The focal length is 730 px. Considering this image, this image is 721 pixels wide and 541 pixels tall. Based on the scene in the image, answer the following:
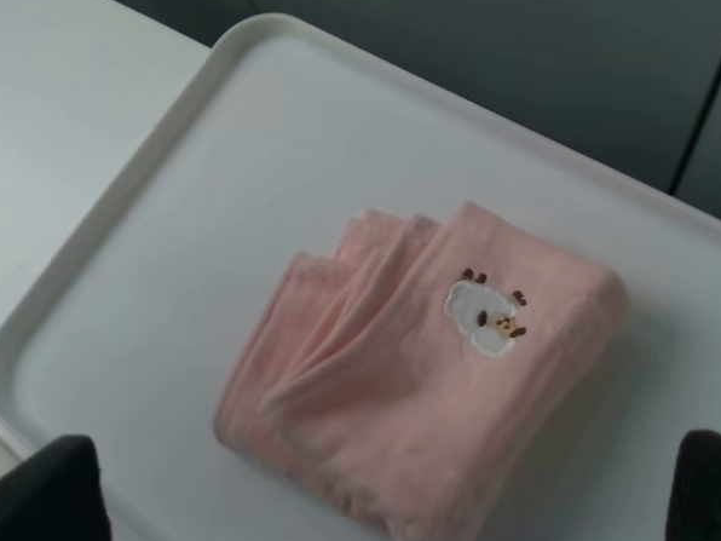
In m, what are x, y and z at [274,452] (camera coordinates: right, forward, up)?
(-0.041, 0.347, -0.085)

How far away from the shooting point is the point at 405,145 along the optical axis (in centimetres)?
41.8

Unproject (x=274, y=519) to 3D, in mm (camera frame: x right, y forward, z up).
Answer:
(-43, 366, -123)

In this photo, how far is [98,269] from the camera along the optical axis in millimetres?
430

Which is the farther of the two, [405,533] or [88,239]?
[88,239]

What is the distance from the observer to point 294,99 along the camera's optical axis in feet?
1.449

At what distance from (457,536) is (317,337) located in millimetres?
109

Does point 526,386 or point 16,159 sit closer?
point 526,386

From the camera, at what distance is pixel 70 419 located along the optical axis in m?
0.404

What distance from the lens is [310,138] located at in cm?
43.0

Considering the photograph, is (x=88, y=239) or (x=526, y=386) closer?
(x=526, y=386)

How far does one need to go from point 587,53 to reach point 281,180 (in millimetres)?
182

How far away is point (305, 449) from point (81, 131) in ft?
0.853

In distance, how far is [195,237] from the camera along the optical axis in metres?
0.424

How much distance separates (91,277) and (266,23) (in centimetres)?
18.9

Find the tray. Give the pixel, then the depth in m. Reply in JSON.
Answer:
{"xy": [192, 194], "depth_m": 0.434}

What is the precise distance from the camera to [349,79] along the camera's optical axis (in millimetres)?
440

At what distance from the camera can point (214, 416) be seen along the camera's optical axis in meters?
0.356
